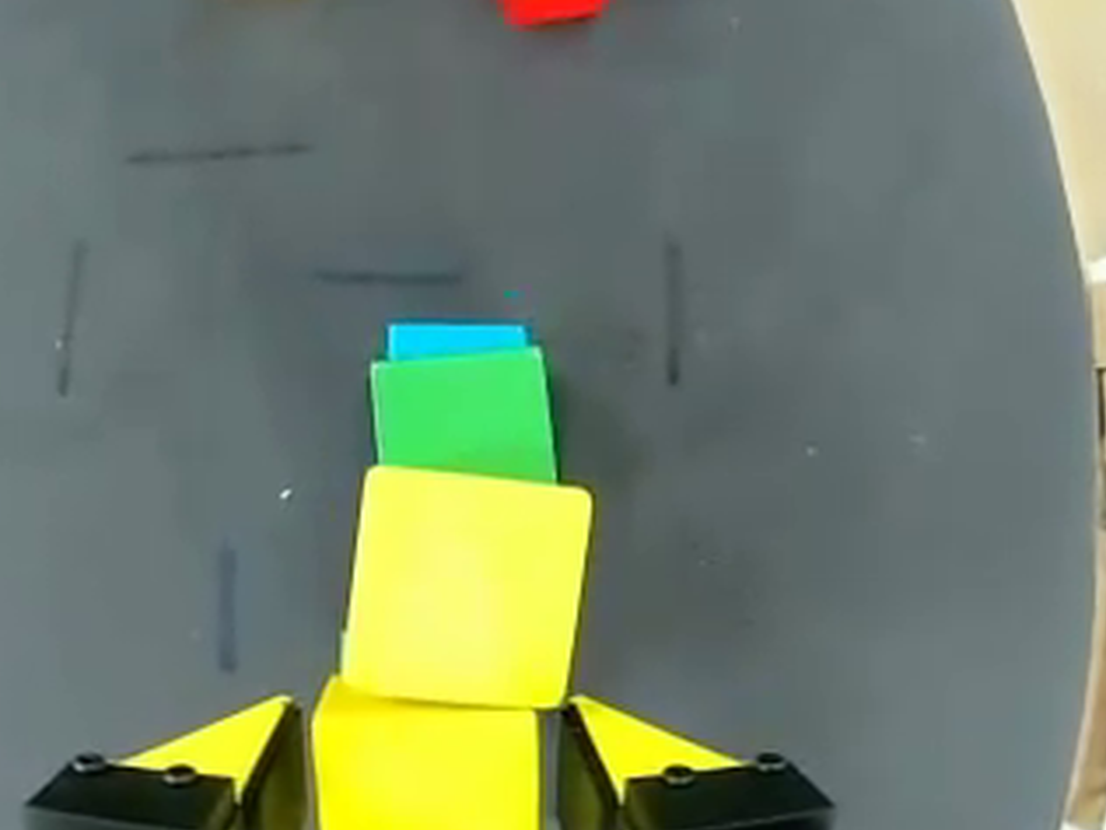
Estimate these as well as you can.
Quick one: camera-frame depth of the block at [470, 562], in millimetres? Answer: About 95mm.
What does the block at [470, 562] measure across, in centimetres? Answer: About 2.9cm.
